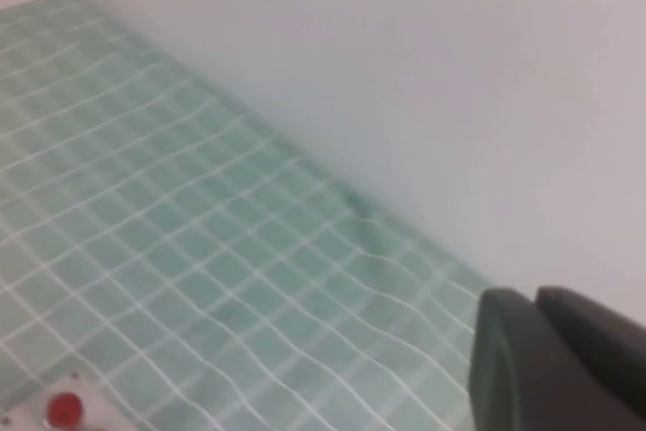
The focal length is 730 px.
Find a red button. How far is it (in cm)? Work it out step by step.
Location: (64, 407)
Opposite edges: (64, 392), (64, 430)
Apparent span = 430 - 392 = 38 px
True span: about 2.6 cm
Depth = focal length * true span / apparent span = 730 * 2.6 / 38 = 49.9 cm
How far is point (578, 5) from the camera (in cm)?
58.7
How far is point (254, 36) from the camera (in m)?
0.883
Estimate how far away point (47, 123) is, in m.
0.880
